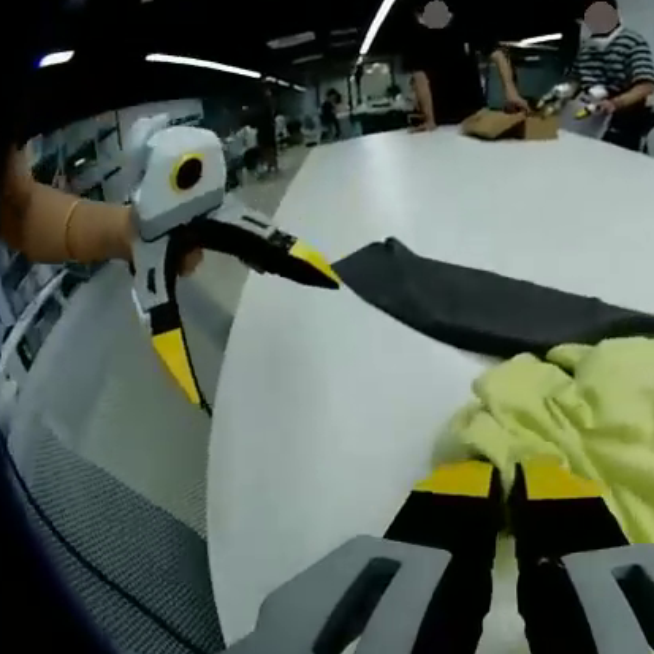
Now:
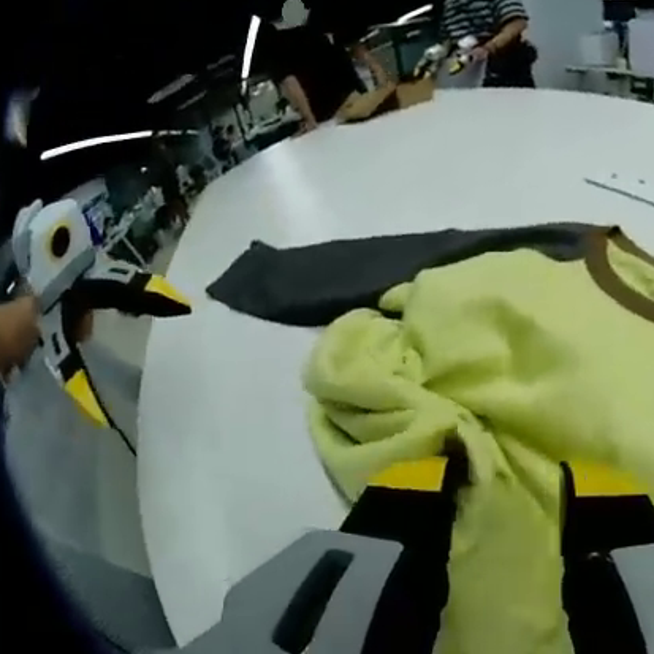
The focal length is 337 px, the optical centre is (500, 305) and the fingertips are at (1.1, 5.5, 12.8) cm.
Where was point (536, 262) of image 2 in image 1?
out of view
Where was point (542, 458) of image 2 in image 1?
[648, 510]
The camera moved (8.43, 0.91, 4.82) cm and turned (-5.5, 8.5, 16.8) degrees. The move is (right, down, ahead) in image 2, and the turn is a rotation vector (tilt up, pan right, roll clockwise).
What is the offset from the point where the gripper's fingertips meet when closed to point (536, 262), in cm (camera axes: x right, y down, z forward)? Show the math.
Match in image 1: out of view, so can't triangulate
Depth by eye ≈ 22.8 cm
Right of the camera = (x - centre x) × depth / focal length = (536 - 500) × 22.8 / 337 = 2.4 cm
Down from the camera = (y - centre y) × depth / focal length = (262 - 305) × 22.8 / 337 = -2.9 cm
From the fingertips = (right, down, depth) - fingertips = (2.4, -2.9, 22.8) - (1.1, 5.5, 12.8) = (1.3, -8.4, 10.0) cm
Would closing now pinch that exact spot? no
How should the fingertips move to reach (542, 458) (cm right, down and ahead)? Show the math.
Match in image 1: (648, 510)
Lens distortion: too large to triangulate
Depth by eye ≈ 13.3 cm
Right of the camera ≈ 1.8 cm
Down from the camera ≈ 6.6 cm
From the fingertips = (right, down, depth) - fingertips = (1.8, 6.6, 13.3) - (1.1, 5.5, 12.8) = (0.7, 1.1, 0.5) cm
Would closing now pinch that exact spot? maybe
